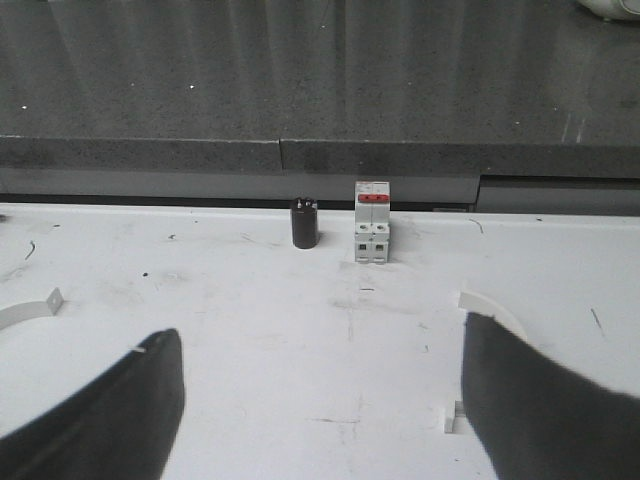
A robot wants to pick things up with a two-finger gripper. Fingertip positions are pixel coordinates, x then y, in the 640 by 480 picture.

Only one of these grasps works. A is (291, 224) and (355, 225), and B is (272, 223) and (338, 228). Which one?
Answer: B

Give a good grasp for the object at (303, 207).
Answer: [[283, 226], [327, 226]]

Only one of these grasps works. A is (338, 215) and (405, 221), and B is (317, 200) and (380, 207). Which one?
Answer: A

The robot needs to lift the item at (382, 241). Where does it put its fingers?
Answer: [[345, 217], [398, 218]]

